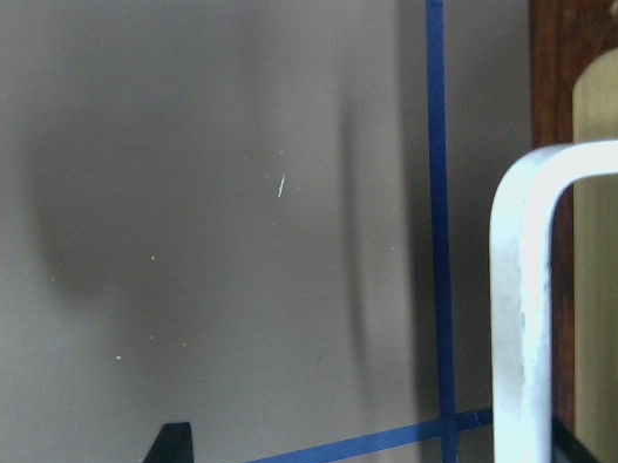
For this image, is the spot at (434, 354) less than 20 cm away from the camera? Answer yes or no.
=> No
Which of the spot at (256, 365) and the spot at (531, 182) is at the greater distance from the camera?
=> The spot at (256, 365)
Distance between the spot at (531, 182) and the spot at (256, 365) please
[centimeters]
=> 17 cm
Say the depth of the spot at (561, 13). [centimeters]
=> 16 cm
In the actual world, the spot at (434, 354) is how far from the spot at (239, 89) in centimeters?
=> 17 cm
